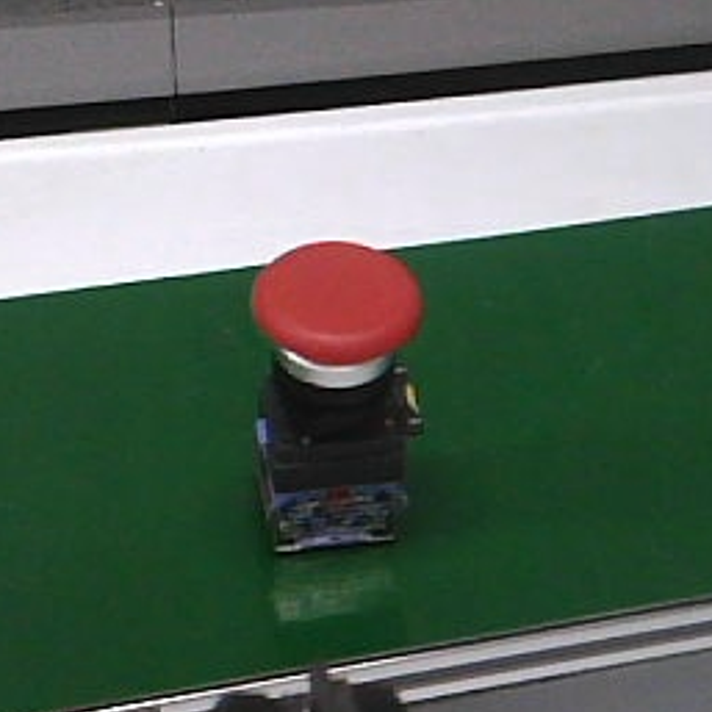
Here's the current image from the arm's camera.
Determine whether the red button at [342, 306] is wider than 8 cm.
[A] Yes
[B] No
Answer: [B] No
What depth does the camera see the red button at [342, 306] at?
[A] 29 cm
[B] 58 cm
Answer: [A] 29 cm
